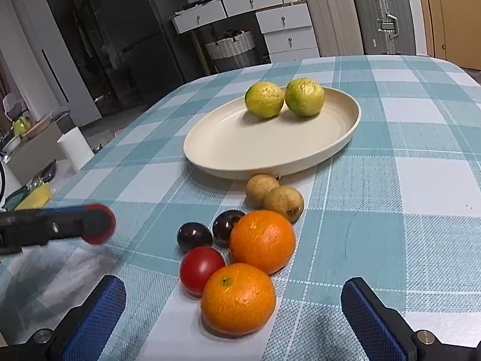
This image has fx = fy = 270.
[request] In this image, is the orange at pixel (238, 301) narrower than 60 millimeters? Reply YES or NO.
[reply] YES
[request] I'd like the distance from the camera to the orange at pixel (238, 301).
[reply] ~124 millimeters
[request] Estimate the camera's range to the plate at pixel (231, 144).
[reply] ~306 millimeters
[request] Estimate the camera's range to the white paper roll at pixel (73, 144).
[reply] ~619 millimeters
